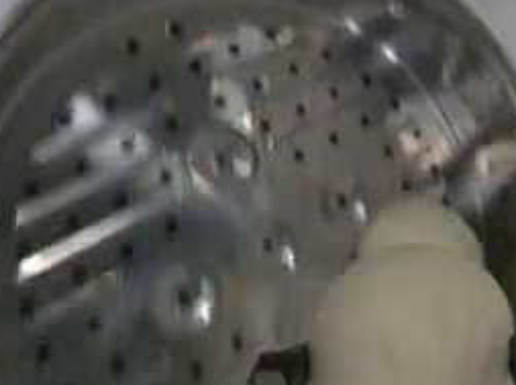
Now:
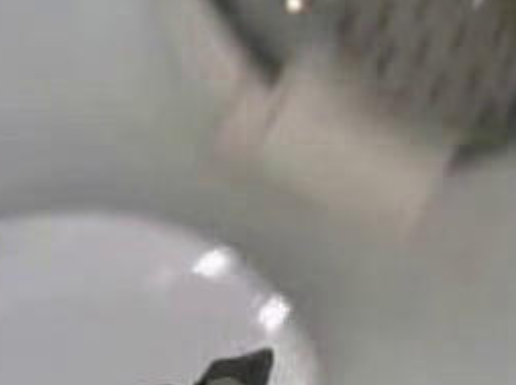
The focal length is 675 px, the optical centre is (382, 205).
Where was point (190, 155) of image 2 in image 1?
out of view
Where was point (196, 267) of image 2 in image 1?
out of view
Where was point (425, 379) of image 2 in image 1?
out of view
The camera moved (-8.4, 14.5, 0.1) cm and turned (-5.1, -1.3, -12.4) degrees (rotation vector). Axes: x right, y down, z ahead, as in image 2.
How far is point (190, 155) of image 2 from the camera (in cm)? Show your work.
In image 1: out of view, so can't triangulate
Depth ≈ 44.8 cm
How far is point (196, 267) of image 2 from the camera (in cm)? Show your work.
In image 1: out of view, so can't triangulate
Depth ≈ 43.0 cm
